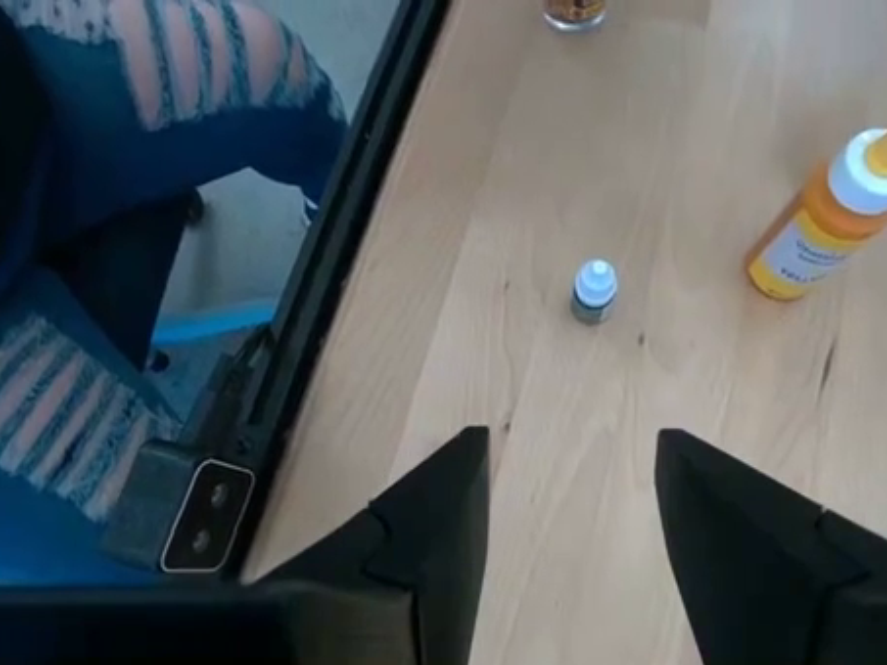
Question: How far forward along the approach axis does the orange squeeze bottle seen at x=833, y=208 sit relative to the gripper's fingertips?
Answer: Approx. 6 in.

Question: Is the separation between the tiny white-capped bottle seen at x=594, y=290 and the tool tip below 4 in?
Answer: Nope.

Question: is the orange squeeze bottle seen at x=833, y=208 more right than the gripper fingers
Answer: Yep.

